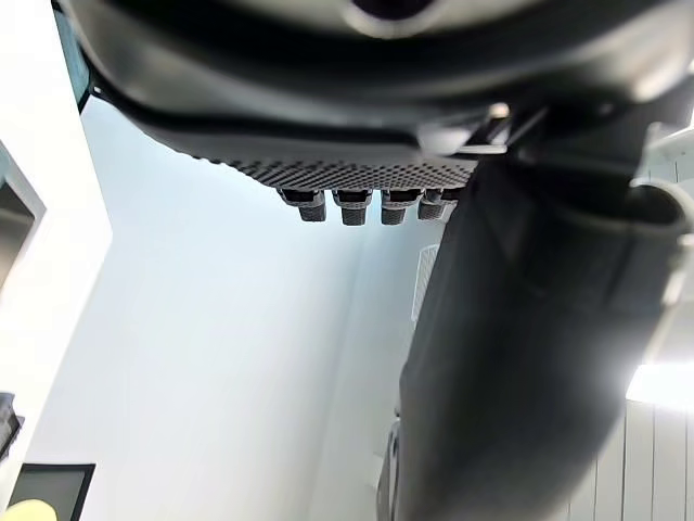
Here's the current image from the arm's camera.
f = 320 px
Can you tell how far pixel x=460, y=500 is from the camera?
2.6 in

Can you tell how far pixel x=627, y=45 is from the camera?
1.5 in

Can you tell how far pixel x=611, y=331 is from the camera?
1.9 in

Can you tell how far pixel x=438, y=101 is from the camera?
1.8 in

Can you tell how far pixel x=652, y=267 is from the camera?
1.7 in

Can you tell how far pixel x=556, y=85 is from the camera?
1.6 in

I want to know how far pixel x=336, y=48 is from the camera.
1.6 in

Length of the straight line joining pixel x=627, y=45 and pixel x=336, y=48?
1.4 in

